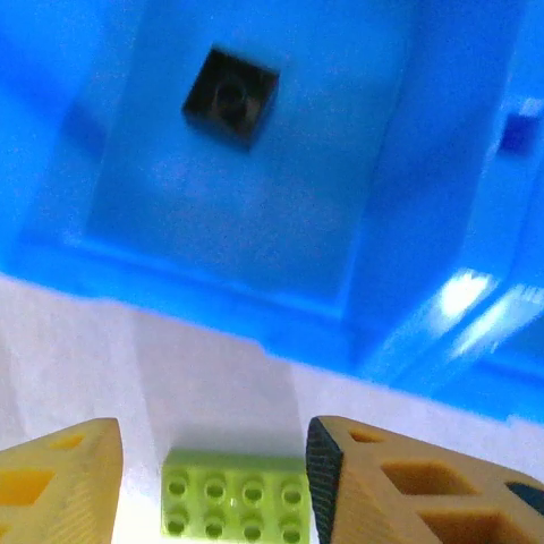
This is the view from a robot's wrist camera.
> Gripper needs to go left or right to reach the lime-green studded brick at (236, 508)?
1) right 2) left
1) right
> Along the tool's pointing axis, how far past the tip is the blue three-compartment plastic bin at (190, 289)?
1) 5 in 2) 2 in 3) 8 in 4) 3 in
4) 3 in
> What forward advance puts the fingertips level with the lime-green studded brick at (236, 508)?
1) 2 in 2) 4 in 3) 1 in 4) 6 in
1) 2 in
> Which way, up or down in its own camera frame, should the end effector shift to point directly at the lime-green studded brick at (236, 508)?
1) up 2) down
2) down
